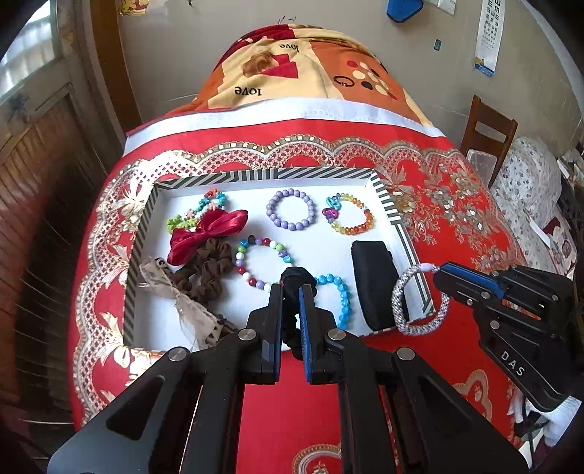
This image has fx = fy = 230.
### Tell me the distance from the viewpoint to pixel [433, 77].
Roughly 555 mm

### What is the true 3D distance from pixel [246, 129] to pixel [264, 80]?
Roughly 130 mm

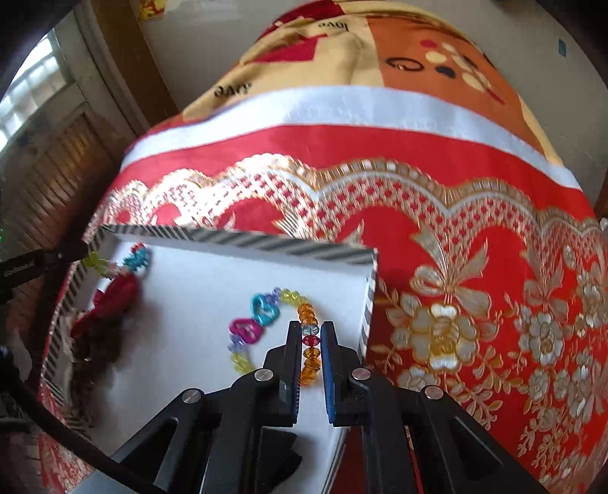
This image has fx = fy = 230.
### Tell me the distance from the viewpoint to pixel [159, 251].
Roughly 211 mm

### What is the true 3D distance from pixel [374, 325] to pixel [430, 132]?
Roughly 172 mm

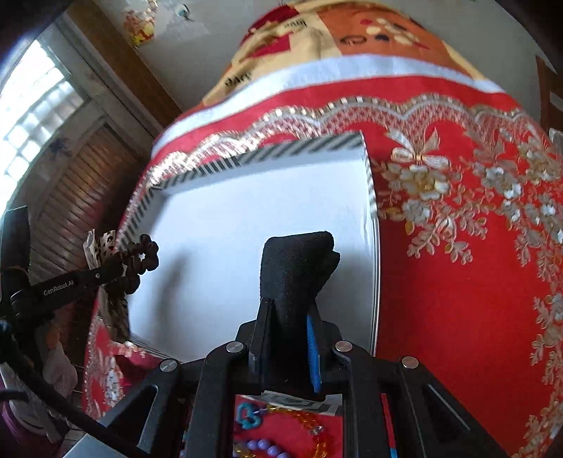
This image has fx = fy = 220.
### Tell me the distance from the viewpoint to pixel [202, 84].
Roughly 517 mm

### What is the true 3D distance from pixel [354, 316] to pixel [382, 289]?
Roughly 29 mm

